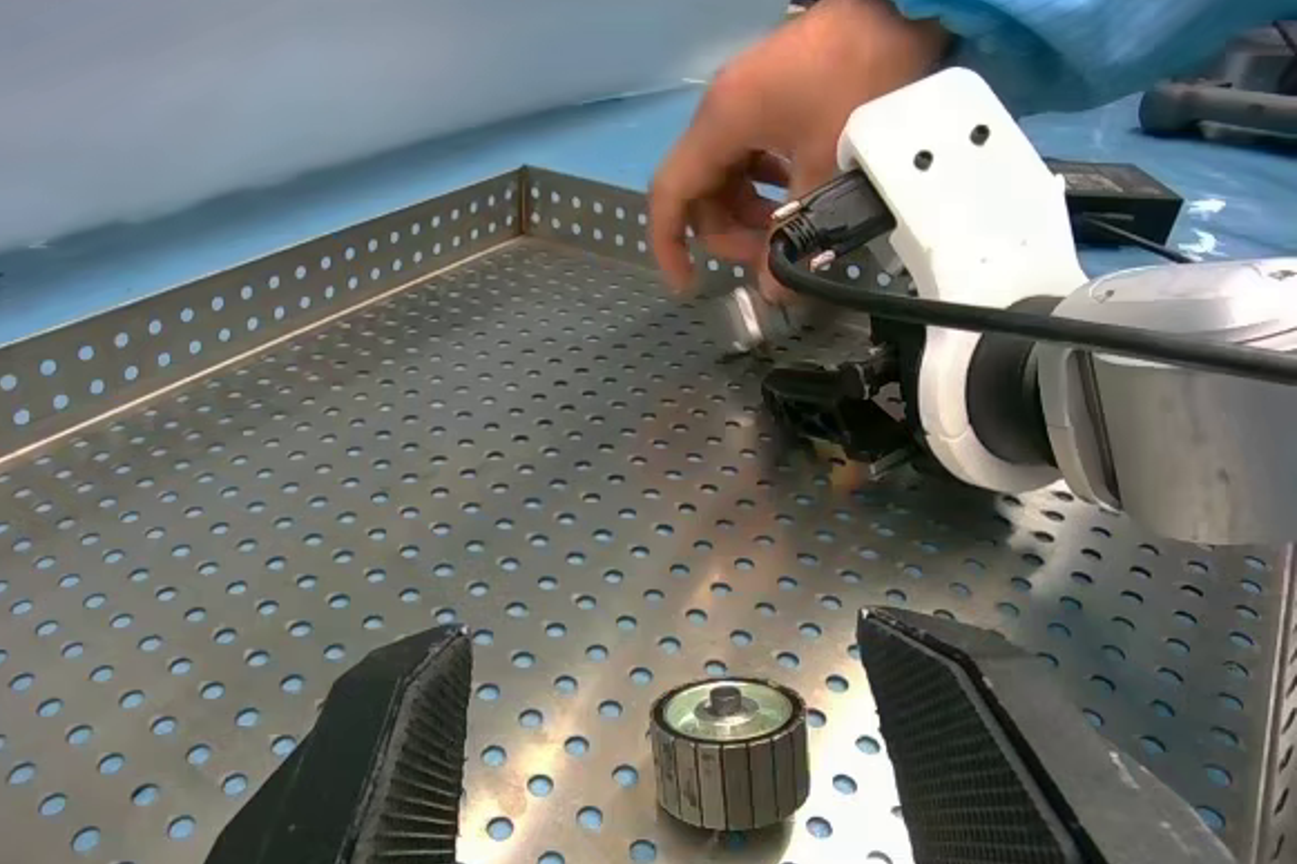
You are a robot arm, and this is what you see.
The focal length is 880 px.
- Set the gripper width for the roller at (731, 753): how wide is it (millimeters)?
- 35 millimeters
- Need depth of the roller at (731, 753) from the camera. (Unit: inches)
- 7.6 inches
